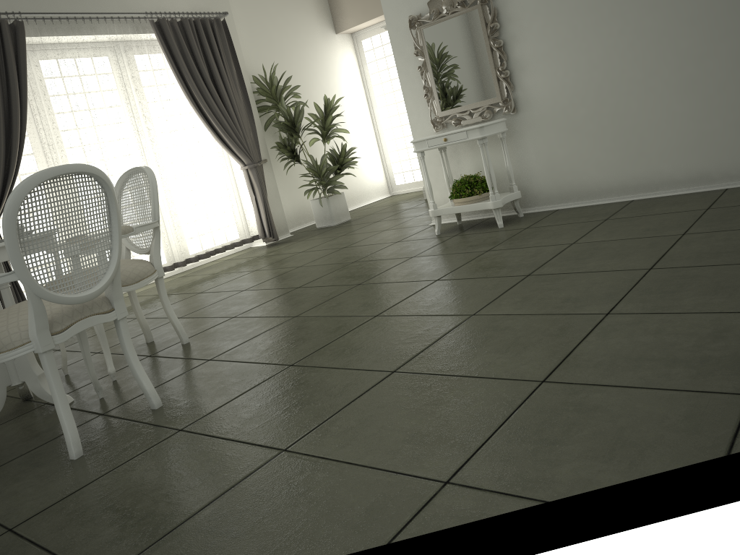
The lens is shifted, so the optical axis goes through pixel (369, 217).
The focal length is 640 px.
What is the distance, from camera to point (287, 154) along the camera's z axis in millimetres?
7633

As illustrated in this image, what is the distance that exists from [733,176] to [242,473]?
12.5 ft

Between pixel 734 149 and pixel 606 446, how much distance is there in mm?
3379

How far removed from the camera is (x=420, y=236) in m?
5.39

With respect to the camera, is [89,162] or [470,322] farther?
[89,162]

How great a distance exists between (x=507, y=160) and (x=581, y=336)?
2.90 metres

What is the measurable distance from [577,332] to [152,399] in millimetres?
1745

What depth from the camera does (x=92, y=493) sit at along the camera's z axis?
2.03 meters

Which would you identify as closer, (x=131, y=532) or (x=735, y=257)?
(x=131, y=532)

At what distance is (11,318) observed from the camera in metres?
2.45

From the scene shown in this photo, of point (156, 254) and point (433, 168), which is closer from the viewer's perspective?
point (156, 254)

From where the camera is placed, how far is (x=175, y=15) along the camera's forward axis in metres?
6.63

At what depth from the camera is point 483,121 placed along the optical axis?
5334 millimetres

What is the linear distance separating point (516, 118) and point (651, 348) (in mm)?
3305

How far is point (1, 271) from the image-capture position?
3.04 metres

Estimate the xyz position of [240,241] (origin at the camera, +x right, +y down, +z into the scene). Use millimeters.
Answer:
(-1437, 264, 7066)

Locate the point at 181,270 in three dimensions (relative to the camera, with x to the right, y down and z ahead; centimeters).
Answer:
(-203, 58, 687)

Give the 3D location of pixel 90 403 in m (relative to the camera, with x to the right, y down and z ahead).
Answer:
(-1.31, 0.87, 2.99)

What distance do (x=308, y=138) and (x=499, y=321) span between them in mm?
6232

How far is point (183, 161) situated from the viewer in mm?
6642

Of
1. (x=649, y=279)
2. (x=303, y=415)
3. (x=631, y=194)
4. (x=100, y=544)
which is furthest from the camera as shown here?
(x=631, y=194)

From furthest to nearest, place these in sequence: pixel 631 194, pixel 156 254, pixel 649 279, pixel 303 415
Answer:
pixel 631 194 > pixel 156 254 > pixel 649 279 > pixel 303 415

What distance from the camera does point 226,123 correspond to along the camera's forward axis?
6.86 meters
